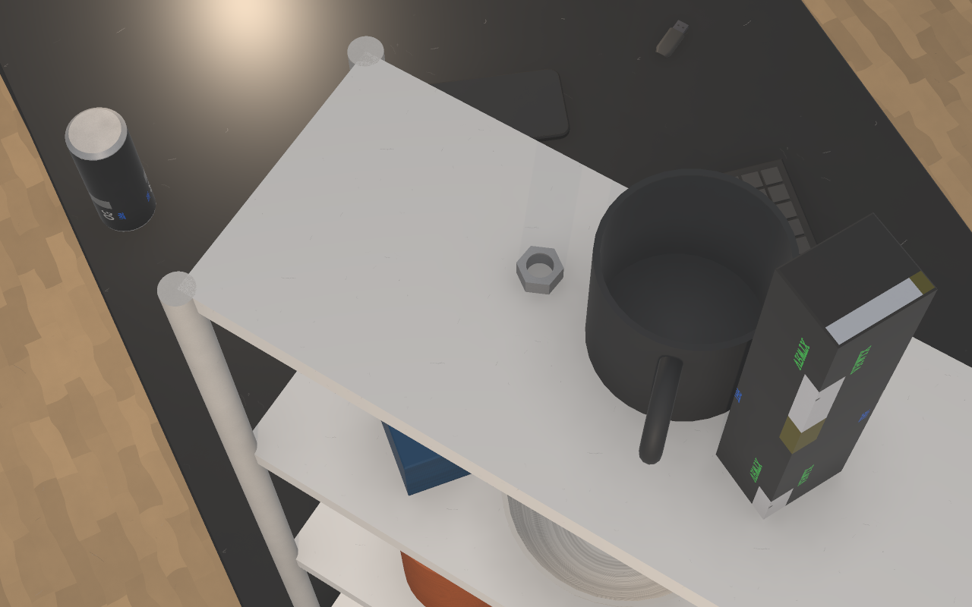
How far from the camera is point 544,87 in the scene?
1538 mm

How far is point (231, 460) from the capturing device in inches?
36.84

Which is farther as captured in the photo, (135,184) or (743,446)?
(135,184)

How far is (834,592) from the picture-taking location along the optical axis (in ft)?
2.25

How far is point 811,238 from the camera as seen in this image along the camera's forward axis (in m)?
1.46

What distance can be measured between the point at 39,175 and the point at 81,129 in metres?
0.93

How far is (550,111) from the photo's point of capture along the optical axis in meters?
1.53

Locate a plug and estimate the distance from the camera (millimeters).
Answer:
(671, 39), 1562 millimeters

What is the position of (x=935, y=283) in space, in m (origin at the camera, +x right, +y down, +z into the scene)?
(0.405, -0.018, 1.449)

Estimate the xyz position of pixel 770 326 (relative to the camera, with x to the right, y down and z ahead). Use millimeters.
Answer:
(103, 8, 584)

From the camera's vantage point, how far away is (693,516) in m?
0.70

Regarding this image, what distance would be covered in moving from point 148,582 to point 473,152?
1.34 metres

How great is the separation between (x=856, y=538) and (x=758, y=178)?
2.684 feet

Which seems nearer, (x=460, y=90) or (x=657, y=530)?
(x=657, y=530)

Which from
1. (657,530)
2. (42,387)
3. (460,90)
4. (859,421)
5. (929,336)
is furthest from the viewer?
(42,387)

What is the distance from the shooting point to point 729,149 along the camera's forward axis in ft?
4.97

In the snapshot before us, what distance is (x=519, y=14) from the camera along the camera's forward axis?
5.204 feet

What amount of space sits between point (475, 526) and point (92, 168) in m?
0.62

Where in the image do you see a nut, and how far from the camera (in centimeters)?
(535, 258), 75.3 centimeters
